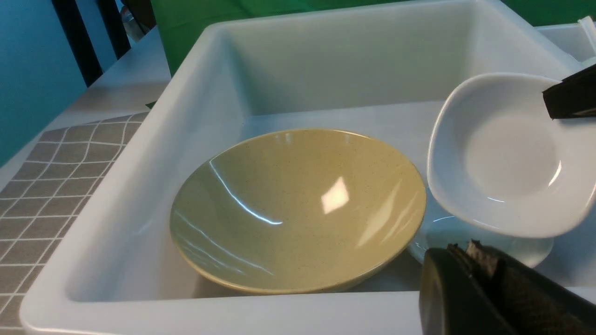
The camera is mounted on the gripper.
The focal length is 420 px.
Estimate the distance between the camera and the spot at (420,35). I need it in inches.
Roughly 22.9 inches
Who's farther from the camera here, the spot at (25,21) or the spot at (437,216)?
The spot at (25,21)
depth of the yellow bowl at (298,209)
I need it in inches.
Roughly 17.6 inches
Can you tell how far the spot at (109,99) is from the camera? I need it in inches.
Roughly 31.6 inches
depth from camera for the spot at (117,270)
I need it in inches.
Roughly 11.0 inches
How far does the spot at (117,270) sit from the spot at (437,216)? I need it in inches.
Roughly 12.0 inches
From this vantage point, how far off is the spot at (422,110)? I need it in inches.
Roughly 25.1 inches
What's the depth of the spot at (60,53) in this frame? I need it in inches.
Roughly 35.0 inches
